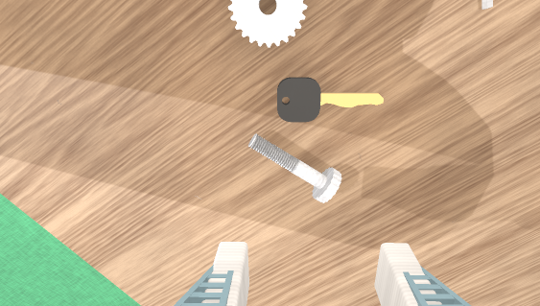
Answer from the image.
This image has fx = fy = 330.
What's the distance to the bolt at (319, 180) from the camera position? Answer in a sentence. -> From the viewpoint of this photo, the bolt at (319, 180) is 0.170m away.
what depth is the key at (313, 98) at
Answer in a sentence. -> The distance between the camera and the key at (313, 98) comes out to 0.164m.
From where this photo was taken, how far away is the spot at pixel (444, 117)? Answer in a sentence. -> The camera is separated from the spot at pixel (444, 117) by 0.171m.
